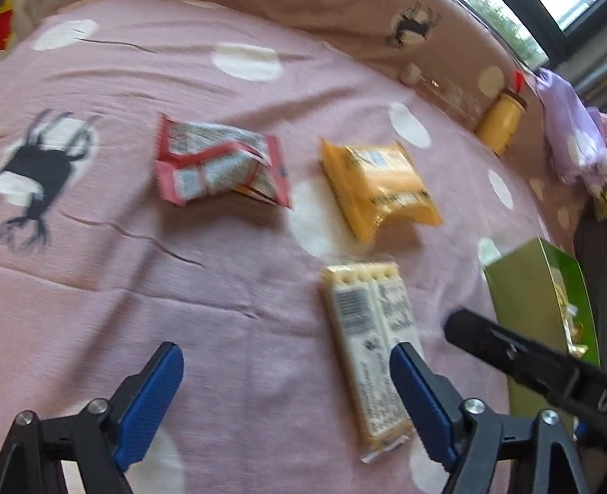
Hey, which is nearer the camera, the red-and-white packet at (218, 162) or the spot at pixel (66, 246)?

spot at pixel (66, 246)

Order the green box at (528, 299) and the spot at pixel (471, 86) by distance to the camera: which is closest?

green box at (528, 299)

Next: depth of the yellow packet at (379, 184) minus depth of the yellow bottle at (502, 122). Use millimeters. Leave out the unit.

-244

